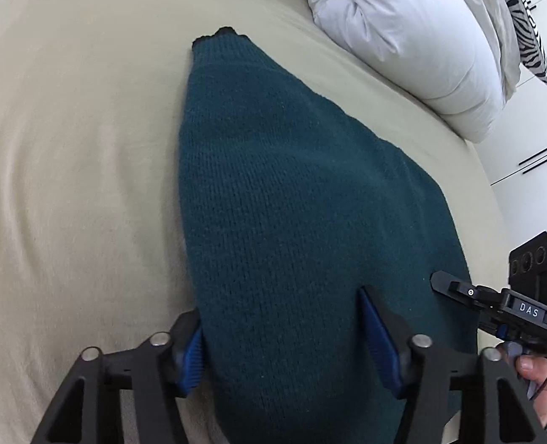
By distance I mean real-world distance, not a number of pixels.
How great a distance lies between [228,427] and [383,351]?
0.070m

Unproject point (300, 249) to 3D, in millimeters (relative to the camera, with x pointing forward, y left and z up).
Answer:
(104, -11, -11)

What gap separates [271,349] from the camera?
89 mm

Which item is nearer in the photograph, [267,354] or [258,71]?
[267,354]

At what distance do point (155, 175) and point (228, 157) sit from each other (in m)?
0.035

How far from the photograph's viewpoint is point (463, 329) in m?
0.179

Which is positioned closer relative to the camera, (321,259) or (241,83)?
(321,259)

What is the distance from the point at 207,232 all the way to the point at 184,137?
50 millimetres

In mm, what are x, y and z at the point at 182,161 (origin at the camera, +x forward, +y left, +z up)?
(109, 41, 27)

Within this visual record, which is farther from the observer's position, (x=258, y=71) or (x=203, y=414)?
(x=258, y=71)

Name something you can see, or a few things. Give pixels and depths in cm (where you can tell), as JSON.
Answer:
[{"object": "beige bed", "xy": [62, 166]}, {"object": "zebra-print pillow", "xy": [525, 14]}, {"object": "dark teal knitted garment", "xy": [299, 200], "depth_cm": 11.2}, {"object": "white duvet", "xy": [408, 14], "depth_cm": 22.9}]

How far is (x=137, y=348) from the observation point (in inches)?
2.63

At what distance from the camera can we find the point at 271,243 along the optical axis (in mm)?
100

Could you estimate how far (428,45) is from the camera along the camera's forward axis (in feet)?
0.857

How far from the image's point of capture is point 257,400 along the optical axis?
82mm

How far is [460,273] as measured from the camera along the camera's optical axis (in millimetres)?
201

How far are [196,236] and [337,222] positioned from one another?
0.064 m

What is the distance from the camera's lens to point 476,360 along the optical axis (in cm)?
5.7
